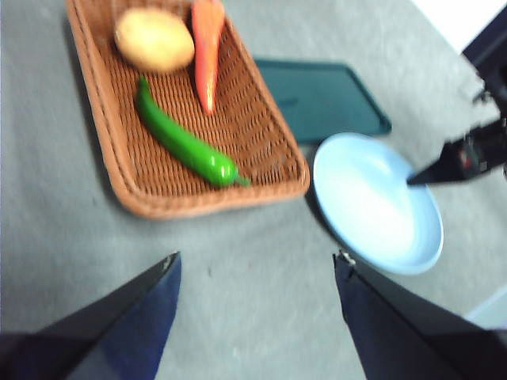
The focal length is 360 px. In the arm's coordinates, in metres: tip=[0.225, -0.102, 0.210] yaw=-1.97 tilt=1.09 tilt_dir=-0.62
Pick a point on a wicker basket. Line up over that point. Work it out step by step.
Wicker basket: pixel (207, 201)
Going straight down, the gripper lands: below the image
Gap right in the image ≈ 0.005 m
Gap up in the image ≈ 0.122 m
Image right, in the arm's axes = (cos(yaw), sin(yaw)) = (cos(-1.97), sin(-1.97)) = (-0.389, -0.921)
Image up, in the arm's axes = (-sin(yaw), cos(yaw)) = (0.921, -0.389)
Move = gap right * image right + gap up * image up = 0.005 * (-0.389, -0.921) + 0.122 * (0.921, -0.389) = (0.110, -0.052) m
Goal = tip + move = (0.225, -0.102) + (0.110, -0.052) = (0.335, -0.154) m
Distance to move = sqrt(0.110^2 + (-0.052)^2) = 0.122 m
Already lined up (within 0.02 m)? 0.122 >= 0.02, so no
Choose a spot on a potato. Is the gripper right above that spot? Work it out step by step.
Potato: pixel (155, 39)
Going straight down, the gripper lands: below the image
Gap right in the image ≈ -0.072 m
Gap up in the image ≈ 0.308 m
Image right, in the arm's axes = (cos(yaw), sin(yaw)) = (cos(-1.97), sin(-1.97)) = (-0.389, -0.921)
Image up, in the arm's axes = (-sin(yaw), cos(yaw)) = (0.921, -0.389)
Move = gap right * image right + gap up * image up = -0.072 * (-0.389, -0.921) + 0.308 * (0.921, -0.389) = (0.312, -0.054) m
Goal = tip + move = (0.225, -0.102) + (0.312, -0.054) = (0.537, -0.156) m
Distance to move = sqrt(0.312^2 + (-0.054)^2) = 0.317 m
Lined up (within 0.02 m)? 0.317 >= 0.02, so no
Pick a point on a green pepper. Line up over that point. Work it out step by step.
Green pepper: pixel (187, 146)
Going straight down, the gripper lands: below the image
Gap right in the image ≈ -0.017 m
Gap up in the image ≈ 0.198 m
Image right, in the arm's axes = (cos(yaw), sin(yaw)) = (cos(-1.97), sin(-1.97)) = (-0.389, -0.921)
Image up, in the arm's axes = (-sin(yaw), cos(yaw)) = (0.921, -0.389)
Move = gap right * image right + gap up * image up = -0.017 * (-0.389, -0.921) + 0.198 * (0.921, -0.389) = (0.189, -0.061) m
Goal = tip + move = (0.225, -0.102) + (0.189, -0.061) = (0.414, -0.163) m
Distance to move = sqrt(0.189^2 + (-0.061)^2) = 0.199 m
Already lined up (within 0.02 m)? 0.199 >= 0.02, so no
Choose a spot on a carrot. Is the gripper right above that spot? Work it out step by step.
Carrot: pixel (208, 47)
Going straight down, the gripper lands: below the image
Gap right in the image ≈ -0.015 m
Gap up in the image ≈ 0.340 m
Image right, in the arm's axes = (cos(yaw), sin(yaw)) = (cos(-1.97), sin(-1.97)) = (-0.389, -0.921)
Image up, in the arm's axes = (-sin(yaw), cos(yaw)) = (0.921, -0.389)
Move = gap right * image right + gap up * image up = -0.015 * (-0.389, -0.921) + 0.340 * (0.921, -0.389) = (0.319, -0.118) m
Goal = tip + move = (0.225, -0.102) + (0.319, -0.118) = (0.544, -0.220) m
Distance to move = sqrt(0.319^2 + (-0.118)^2) = 0.340 m
Lined up (within 0.02 m)? 0.340 >= 0.02, so no
